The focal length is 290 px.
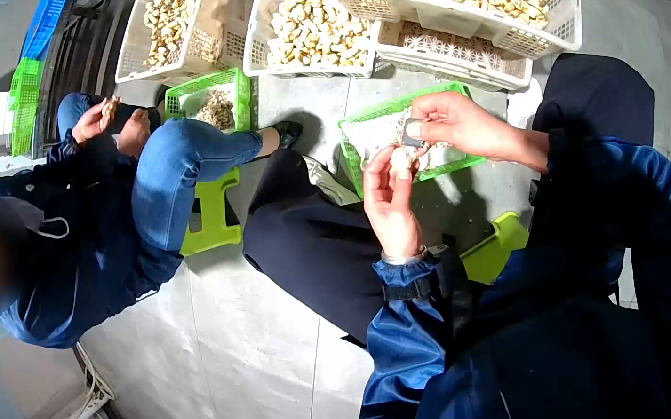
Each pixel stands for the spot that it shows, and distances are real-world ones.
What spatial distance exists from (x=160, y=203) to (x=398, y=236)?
0.414 meters

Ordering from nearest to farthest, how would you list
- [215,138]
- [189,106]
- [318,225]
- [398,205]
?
[398,205], [318,225], [215,138], [189,106]

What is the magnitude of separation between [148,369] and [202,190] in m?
1.384

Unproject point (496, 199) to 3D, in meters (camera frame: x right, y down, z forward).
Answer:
(0.452, -0.032, 0.729)

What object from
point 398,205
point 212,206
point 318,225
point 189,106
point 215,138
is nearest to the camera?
point 398,205

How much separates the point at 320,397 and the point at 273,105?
1115 mm

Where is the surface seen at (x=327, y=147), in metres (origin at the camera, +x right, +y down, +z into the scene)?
(-0.023, -0.182, 0.842)

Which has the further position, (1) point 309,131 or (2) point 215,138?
(1) point 309,131

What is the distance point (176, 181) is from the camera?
0.440 meters

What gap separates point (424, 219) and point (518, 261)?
1.323 feet

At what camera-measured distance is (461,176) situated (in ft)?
2.461

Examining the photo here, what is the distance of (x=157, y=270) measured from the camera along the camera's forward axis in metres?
0.581

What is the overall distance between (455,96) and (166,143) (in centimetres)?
42.8

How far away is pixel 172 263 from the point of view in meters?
0.623

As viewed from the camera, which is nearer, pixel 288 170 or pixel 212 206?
pixel 288 170

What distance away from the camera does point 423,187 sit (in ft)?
2.557

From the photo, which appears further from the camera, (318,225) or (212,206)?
(212,206)

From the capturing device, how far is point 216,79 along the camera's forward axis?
32.25 inches

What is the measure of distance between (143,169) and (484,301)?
23.30 inches

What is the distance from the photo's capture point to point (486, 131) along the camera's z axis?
0.845 feet

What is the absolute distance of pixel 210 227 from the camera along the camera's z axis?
816 millimetres

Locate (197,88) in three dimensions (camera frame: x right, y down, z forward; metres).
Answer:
(-0.485, -0.425, 0.865)

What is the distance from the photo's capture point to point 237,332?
1.047m
